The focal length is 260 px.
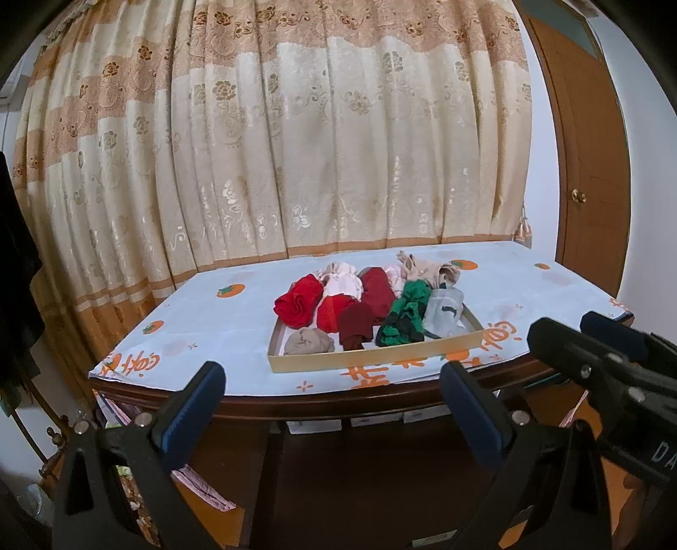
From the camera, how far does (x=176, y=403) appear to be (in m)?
0.075

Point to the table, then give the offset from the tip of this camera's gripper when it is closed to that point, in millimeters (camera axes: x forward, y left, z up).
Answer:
[237,322], offset (356, 186, -30)

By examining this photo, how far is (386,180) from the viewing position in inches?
28.79

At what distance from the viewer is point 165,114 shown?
571 millimetres

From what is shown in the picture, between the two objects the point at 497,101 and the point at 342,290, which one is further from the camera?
the point at 497,101

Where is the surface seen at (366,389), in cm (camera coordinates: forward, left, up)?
(29.6, -4.2, -12.2)

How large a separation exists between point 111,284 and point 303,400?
1.027 m

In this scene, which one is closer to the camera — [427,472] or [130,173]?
[427,472]

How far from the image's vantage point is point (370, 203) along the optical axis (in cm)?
76.5

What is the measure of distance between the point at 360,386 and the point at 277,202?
62.9 centimetres

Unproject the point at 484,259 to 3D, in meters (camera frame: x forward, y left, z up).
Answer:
(0.641, -0.434, 0.084)

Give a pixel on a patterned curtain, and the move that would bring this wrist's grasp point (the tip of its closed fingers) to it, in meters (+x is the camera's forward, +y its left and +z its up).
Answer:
(296, 148), offset (0.544, 0.102, 0.446)

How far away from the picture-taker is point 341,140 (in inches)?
26.01

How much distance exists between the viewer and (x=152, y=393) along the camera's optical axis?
30.8 cm

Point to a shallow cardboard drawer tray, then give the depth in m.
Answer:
(372, 358), 0.331 m

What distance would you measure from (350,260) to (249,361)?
1.534ft

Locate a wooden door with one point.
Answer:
[593,148]

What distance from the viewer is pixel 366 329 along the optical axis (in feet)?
1.193

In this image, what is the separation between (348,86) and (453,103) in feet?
1.066

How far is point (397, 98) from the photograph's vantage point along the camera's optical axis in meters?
0.588

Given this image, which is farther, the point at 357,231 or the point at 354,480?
the point at 357,231
